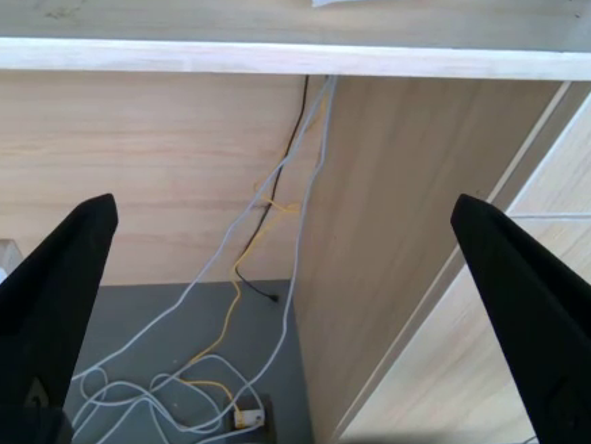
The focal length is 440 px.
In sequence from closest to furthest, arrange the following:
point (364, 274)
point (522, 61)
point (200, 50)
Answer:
point (200, 50) → point (522, 61) → point (364, 274)

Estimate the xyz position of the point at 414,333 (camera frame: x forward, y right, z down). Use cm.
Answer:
(55.2, 13.8, 13.5)

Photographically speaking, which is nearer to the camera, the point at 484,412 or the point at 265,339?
the point at 484,412

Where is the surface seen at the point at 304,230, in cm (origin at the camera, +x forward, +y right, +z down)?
(104.3, 1.4, 2.3)

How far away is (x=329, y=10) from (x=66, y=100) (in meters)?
0.646

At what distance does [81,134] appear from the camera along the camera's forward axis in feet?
2.690

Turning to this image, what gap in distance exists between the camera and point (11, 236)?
98.4cm

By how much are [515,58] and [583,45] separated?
4.6cm

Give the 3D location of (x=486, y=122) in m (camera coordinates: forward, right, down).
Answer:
(0.407, 0.162, -0.085)

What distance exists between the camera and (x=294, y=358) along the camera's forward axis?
1.113 metres

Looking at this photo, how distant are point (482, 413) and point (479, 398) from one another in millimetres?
77

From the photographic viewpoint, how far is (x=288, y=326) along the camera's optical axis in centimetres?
115.7

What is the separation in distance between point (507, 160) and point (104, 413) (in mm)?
976

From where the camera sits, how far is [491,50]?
0.291 metres

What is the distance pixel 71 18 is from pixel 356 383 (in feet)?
2.180

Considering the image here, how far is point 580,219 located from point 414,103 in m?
0.209

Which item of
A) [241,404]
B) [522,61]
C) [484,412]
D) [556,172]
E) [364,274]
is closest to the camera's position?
[522,61]

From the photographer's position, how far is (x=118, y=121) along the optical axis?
2.664 ft

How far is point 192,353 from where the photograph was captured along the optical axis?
42.46 inches

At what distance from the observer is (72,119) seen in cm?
79.5

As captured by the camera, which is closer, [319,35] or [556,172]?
[319,35]

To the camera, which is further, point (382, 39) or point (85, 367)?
point (85, 367)

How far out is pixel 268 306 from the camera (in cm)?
117.8
